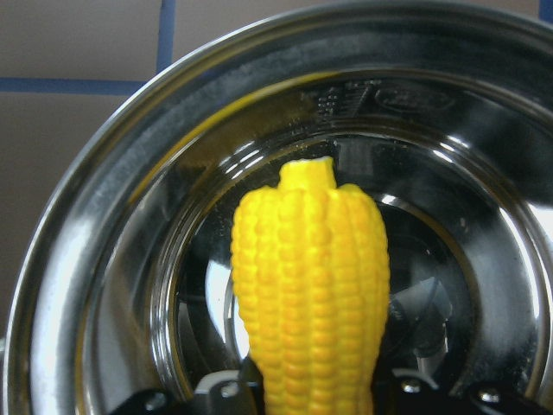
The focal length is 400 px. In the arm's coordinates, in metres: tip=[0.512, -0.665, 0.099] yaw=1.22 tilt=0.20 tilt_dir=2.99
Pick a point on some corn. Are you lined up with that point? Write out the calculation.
Corn: pixel (309, 244)
Where the gripper would land: (308, 353)
Offset right in the image ≈ 0.001 m
Offset up in the image ≈ 0.043 m
Image right, in the arm's axes = (cos(yaw), sin(yaw)) = (cos(1.22), sin(1.22)) = (0.344, 0.939)
Image up, in the arm's axes = (-sin(yaw), cos(yaw)) = (-0.939, 0.344)
Move = offset right * image right + offset up * image up = 0.001 * (0.344, 0.939) + 0.043 * (-0.939, 0.344) = (-0.040, 0.016) m
New position = tip + move = (0.512, -0.665) + (-0.040, 0.016) = (0.472, -0.649) m
Length of the move = sqrt((-0.040)^2 + 0.016^2) = 0.043 m
Lined up (within 0.02 m)? 0.043 >= 0.02, so no
